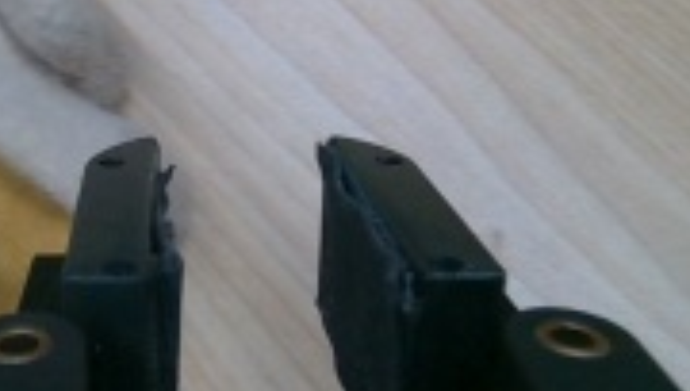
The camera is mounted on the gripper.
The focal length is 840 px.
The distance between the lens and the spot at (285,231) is 17.2 cm.
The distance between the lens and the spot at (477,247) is 8.0 cm.
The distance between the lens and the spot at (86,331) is 7.1 cm.
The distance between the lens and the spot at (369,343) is 8.5 cm.
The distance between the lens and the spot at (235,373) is 16.0 cm.
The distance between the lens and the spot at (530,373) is 7.0 cm.
